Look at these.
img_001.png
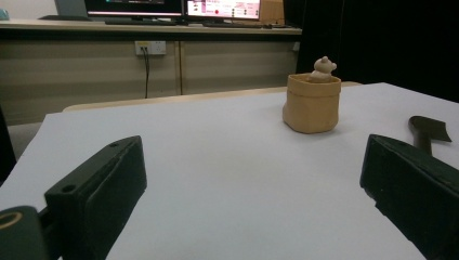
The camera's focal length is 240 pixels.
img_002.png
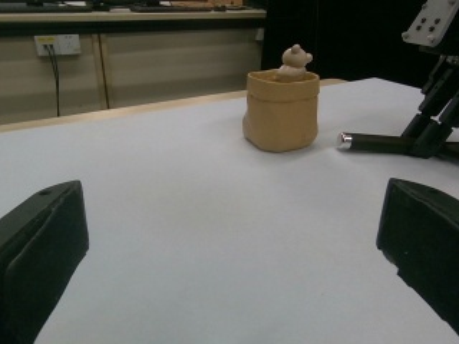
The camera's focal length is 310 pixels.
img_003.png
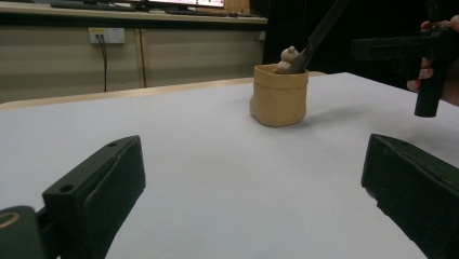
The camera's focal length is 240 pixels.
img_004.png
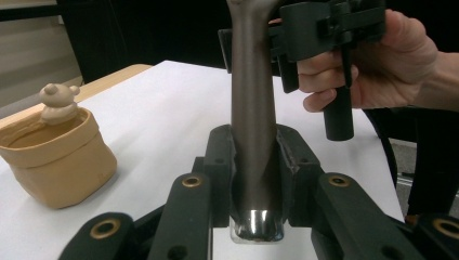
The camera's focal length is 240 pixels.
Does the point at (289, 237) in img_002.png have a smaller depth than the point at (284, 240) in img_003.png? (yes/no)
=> no
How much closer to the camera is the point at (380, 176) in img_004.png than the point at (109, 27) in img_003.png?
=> 94.8 centimeters
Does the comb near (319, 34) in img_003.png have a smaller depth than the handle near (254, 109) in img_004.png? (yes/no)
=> no
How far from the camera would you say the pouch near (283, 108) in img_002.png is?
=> 32.4 centimeters
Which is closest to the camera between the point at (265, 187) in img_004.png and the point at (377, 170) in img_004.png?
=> the point at (265, 187) in img_004.png
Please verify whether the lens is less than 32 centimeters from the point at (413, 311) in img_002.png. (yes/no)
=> yes
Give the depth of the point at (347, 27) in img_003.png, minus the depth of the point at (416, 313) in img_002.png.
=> 94.0 centimeters
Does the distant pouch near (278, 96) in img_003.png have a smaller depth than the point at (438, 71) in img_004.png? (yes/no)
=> no
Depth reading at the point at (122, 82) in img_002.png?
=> 144.7 centimeters
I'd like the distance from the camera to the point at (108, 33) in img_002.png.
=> 130.3 centimeters
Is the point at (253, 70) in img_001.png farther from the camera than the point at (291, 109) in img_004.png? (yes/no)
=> yes
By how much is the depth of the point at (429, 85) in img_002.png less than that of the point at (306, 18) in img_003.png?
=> 92.0 centimeters
